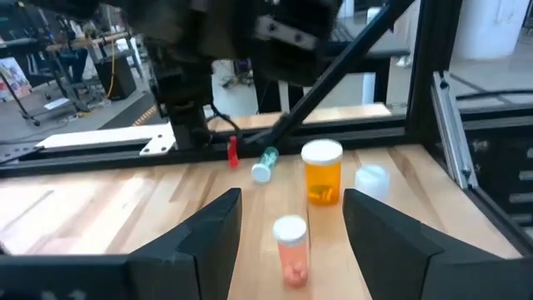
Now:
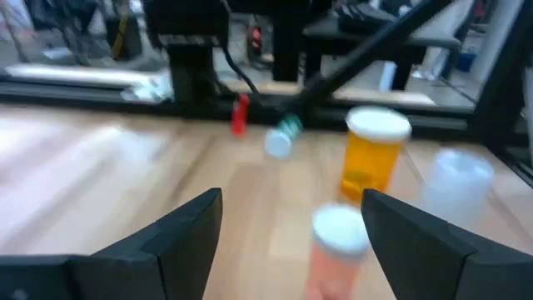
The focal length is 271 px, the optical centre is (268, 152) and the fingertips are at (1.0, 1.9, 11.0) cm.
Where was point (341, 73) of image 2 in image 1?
[301, 110]
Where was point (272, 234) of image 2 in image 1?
[262, 238]
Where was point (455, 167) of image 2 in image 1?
[367, 177]
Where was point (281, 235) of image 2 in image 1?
[268, 238]
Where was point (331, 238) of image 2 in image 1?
[284, 235]
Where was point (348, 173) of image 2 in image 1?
[310, 187]
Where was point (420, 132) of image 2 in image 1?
[371, 143]
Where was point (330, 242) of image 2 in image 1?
[284, 237]
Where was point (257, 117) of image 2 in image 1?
[244, 153]
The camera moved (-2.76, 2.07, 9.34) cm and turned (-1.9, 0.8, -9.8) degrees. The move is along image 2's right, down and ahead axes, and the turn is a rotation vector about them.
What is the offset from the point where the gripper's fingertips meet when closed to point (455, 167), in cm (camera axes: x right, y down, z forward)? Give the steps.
Same point in image 1: (367, 177)
Lens distortion: small
With the camera's turn undone = (367, 177) rotated by (1.9, -0.8, 9.8) degrees = (358, 184)
Parallax in x = 358 - 455 = -97 px
Pixels from centre = 358 - 268 = 90 px
Depth = (focal length * move right - pixels from centre * move ahead) / parallax = (271 * (-2.76) - 90 * 9.34) / (-97) = (-747.96 - 840.6) / (-97) = -1588.56 / (-97) = 16.4 cm
Right of the camera ≈ 11.5 cm
Down from the camera ≈ 0.9 cm
From the fingertips = (right, down, depth) - fingertips = (11.5, 0.9, 16.4) - (1.0, 1.9, 11.0) = (10.5, -1.0, 5.4) cm
Between the fingers? no
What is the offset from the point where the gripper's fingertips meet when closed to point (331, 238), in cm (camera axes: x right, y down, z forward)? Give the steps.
Same point in image 1: (284, 235)
Lens distortion: small
With the camera's turn undone = (284, 235) rotated by (1.9, -0.8, 9.8) degrees = (267, 226)
Parallax in x = 267 - 331 = -64 px
Pixels from centre = 267 - 268 = -1 px
Depth = (focal length * move right - pixels from centre * move ahead) / parallax = (271 * (-2.76) - (-1) * 9.34) / (-64) = (-747.96 - (-9.34)) / (-64) = -738.62 / (-64) = 11.5 cm
Right of the camera = (x - centre x) * depth / focal length = (331 - 268) * 11.5 / 271 = 2.7 cm
Down from the camera = (y - centre y) * depth / focal length = (238 - 152) * 11.5 / 271 = 3.6 cm
From the fingertips = (right, down, depth) - fingertips = (2.7, 3.6, 11.5) - (1.0, 1.9, 11.0) = (1.7, 1.7, 0.5) cm
Between the fingers? no
